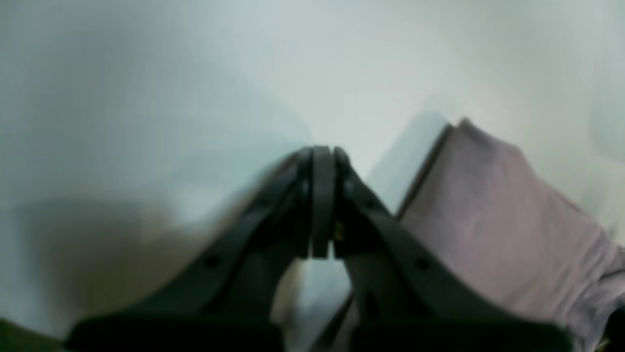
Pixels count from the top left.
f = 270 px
(1) The spot at (150, 153) or the spot at (366, 71), farther from camera?
Solution: The spot at (366, 71).
(2) What depth would a depth sensor at the camera report for the spot at (271, 197)? Roughly is fine.
Solution: 3 inches.
(3) I wonder if the spot at (445, 130) is further away from the camera than the spot at (324, 219).
Solution: Yes.
(4) How far away from the viewer does the spot at (431, 242) sit? Roughly is fine.
Solution: 6 inches.
(5) I want to know how far the spot at (324, 219) is from the spot at (431, 242). Roughly is fine.
Solution: 4 inches.
(6) how far apart the spot at (366, 71) and the spot at (404, 270)
Roughly is fine.
Solution: 3 inches.
(7) I want to know how far the spot at (445, 130) is from the spot at (150, 153). Roughly is fine.
Solution: 5 inches.
